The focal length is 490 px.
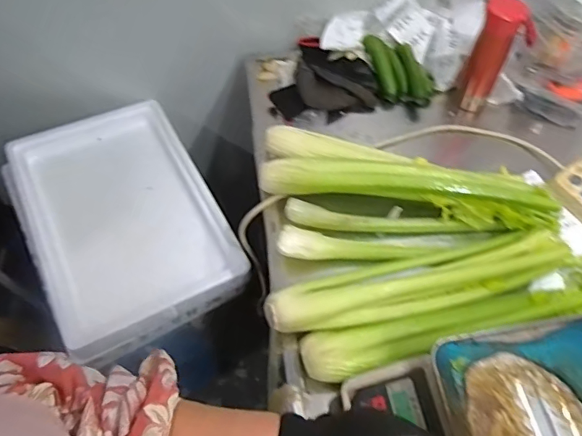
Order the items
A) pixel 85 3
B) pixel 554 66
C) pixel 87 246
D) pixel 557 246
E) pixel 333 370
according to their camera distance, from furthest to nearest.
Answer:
pixel 85 3 > pixel 87 246 > pixel 554 66 > pixel 557 246 > pixel 333 370

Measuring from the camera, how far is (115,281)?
33.83 inches

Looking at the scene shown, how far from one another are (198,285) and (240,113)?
0.442 m

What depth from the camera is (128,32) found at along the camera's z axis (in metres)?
1.132

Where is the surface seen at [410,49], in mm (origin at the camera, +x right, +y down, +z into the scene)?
(225, -317, 903)

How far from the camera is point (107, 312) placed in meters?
0.804

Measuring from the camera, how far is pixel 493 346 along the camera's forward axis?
0.531 meters

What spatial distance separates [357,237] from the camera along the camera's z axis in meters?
0.739

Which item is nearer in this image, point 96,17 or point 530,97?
point 530,97

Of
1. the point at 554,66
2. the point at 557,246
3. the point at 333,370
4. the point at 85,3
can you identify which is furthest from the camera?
the point at 85,3

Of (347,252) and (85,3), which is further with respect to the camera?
(85,3)

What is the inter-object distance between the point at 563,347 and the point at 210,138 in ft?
2.831

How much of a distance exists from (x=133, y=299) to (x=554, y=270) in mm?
659

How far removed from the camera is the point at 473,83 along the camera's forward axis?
33.50 inches

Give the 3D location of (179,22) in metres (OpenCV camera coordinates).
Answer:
(-0.265, -0.469, 1.173)

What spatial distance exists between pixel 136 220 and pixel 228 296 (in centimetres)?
24.6

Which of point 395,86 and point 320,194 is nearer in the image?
point 320,194

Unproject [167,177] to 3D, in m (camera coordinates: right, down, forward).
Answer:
(-0.244, -0.081, 0.979)

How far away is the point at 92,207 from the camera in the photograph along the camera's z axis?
93.9cm

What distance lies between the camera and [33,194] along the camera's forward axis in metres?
0.915

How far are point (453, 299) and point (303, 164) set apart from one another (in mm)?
276

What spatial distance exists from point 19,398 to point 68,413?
0.033m

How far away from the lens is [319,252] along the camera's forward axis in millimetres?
688
